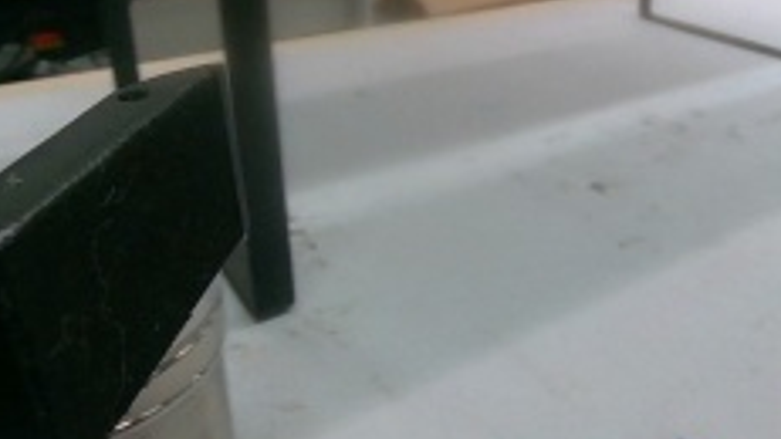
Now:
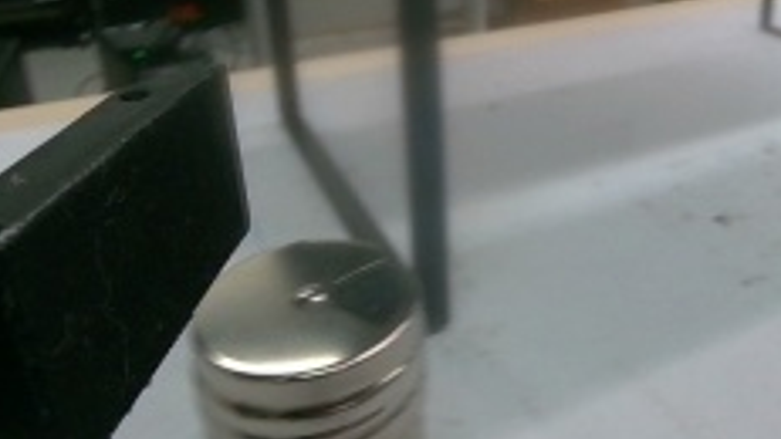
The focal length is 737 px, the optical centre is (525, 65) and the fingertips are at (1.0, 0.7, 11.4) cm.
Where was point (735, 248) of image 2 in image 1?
[612, 212]
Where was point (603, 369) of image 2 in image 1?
[468, 339]
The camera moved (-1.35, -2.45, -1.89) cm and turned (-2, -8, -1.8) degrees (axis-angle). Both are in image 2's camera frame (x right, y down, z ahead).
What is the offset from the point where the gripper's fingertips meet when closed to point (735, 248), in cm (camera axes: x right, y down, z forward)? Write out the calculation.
Same point in image 1: (612, 212)
Lens distortion: small
Without the rotation = (612, 212) rotated by (2, 8, 1.8) degrees = (713, 193)
Disparity in y = 193 − 248 = -55 px
Pixels from centre = 193 − 65 = 128 px
Depth = (focal length × move down − pixels from centre × move ahead) / disparity = (737 × (-2.45) − 128 × (-1.89)) / (-55) = (-1805.65 − (-241.92)) / (-55) = -1563.73 / (-55) = 28.4 cm
Right of the camera = (x − centre x) × depth / focal length = (735 − 525) × 28.4 / 737 = 8.1 cm
Down from the camera = (y − centre y) × depth / focal length = (248 − 65) × 28.4 / 737 = 7.1 cm
Offset = (right, down, depth) − fingertips = (8.1, 7.1, 28.4) − (1.0, 0.7, 11.4) = (7.1, 6.4, 17.0) cm
Between the fingers? no
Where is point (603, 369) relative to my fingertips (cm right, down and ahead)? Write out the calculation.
Same point in image 1: (468, 339)
Lens distortion: small
Without the rotation = (468, 339) rotated by (2, 8, 1.8) degrees = (563, 309)
Disparity in y = 309 − 369 = -60 px
Pixels from centre = 309 − 65 = 244 px
Depth = (focal length × move down − pixels from centre × move ahead) / disparity = (737 × (-2.45) − 244 × (-1.89)) / (-60) = (-1805.65 − (-461.16)) / (-60) = -1344.49 / (-60) = 22.4 cm
Right of the camera = (x − centre x) × depth / focal length = (603 − 525) × 22.4 / 737 = 2.4 cm
Down from the camera = (y − centre y) × depth / focal length = (369 − 65) × 22.4 / 737 = 9.2 cm
Offset = (right, down, depth) − fingertips = (2.4, 9.2, 22.4) − (1.0, 0.7, 11.4) = (1.4, 8.5, 11.0) cm
Between the fingers? no
